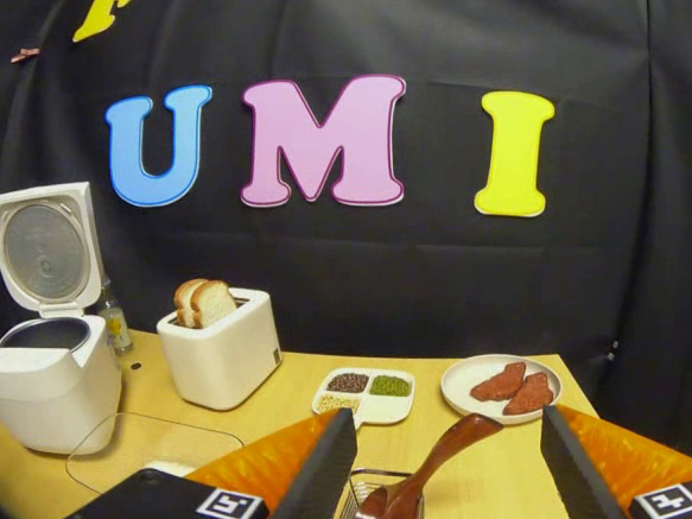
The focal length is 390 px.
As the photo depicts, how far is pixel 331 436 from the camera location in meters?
0.124

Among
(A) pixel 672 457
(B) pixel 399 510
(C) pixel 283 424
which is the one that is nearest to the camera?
(A) pixel 672 457

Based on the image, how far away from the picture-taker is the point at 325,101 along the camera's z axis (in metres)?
0.740

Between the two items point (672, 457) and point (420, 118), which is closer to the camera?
point (672, 457)

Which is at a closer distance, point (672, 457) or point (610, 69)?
point (672, 457)

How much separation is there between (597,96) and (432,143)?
418 mm

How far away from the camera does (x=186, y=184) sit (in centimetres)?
84.1

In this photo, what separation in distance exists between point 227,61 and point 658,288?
1.189 meters

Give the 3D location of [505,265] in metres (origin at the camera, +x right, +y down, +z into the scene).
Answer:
(0.340, 0.017, 0.765)

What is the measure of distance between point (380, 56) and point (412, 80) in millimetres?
95

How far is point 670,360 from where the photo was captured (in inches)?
23.57

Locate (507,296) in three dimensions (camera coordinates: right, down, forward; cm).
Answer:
(35.2, 9.6, 78.0)

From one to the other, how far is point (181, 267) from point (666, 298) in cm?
116.1

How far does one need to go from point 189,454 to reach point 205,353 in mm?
181

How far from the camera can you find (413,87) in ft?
2.313

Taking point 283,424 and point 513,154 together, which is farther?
point 513,154

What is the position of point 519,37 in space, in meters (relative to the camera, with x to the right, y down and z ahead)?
(0.349, -0.566, 0.642)

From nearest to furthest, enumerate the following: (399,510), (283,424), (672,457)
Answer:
1. (672,457)
2. (399,510)
3. (283,424)

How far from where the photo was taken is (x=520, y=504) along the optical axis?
0.309m

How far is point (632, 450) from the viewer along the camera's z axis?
7.8 centimetres

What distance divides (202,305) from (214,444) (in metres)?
0.244

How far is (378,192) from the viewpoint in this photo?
2.528ft

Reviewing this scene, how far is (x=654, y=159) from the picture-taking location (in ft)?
2.077
